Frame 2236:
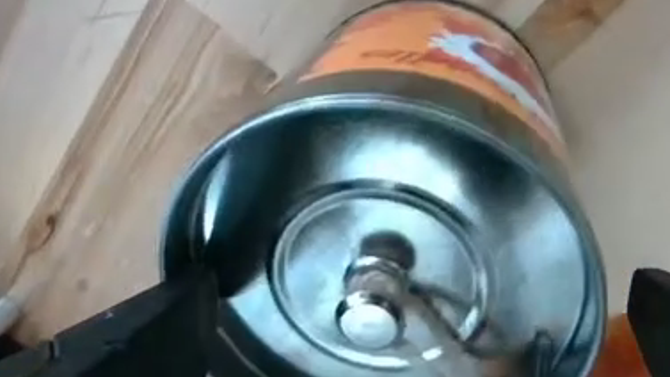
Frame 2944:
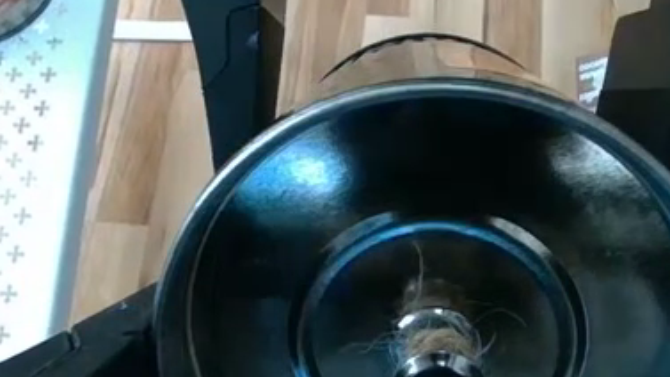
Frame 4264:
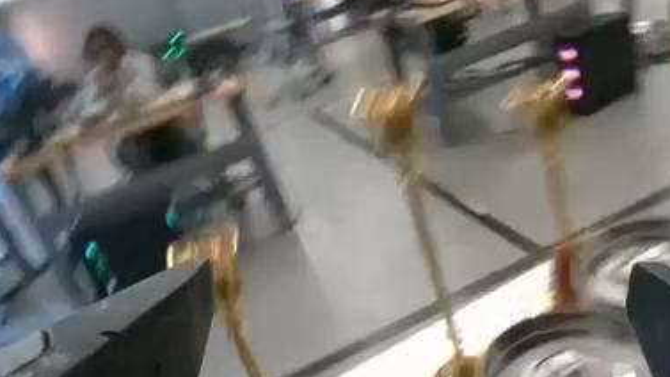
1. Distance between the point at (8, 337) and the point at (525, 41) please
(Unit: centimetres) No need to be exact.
Around 331cm
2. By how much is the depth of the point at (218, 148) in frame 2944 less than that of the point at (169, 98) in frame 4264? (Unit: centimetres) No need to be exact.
287cm
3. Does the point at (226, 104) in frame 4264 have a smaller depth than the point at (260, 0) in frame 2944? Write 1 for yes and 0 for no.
0
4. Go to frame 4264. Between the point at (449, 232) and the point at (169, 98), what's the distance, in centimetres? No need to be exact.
Around 156cm
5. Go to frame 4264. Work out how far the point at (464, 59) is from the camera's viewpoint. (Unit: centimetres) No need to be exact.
Around 346cm
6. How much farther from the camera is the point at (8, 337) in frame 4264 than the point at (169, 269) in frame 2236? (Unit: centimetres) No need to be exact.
290cm
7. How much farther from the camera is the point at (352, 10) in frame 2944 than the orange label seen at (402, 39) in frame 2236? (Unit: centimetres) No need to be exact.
33cm
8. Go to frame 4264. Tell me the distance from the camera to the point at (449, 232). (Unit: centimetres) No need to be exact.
Around 274cm
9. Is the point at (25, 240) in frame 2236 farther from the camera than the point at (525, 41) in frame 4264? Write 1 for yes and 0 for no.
0
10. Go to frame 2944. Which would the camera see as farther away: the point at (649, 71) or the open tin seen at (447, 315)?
The point at (649, 71)
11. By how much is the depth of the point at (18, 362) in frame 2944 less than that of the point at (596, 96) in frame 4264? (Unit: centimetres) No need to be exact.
330cm
